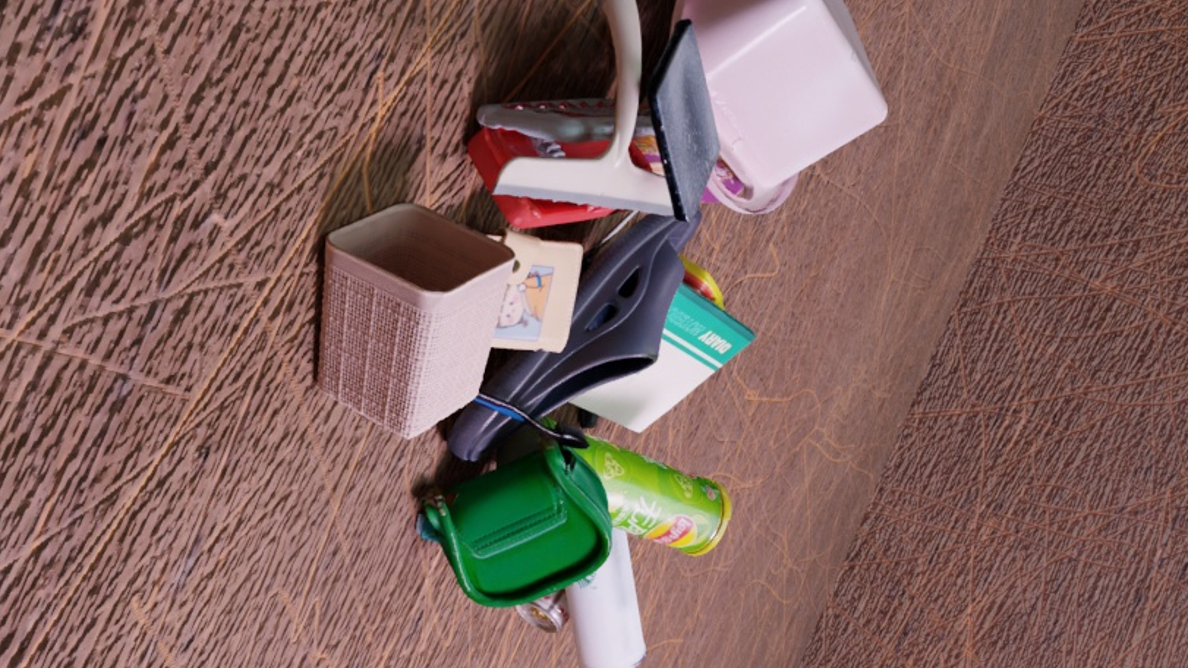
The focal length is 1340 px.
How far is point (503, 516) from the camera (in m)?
1.007
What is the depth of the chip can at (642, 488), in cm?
115.2
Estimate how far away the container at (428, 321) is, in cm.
83.2
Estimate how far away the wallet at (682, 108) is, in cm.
90.1
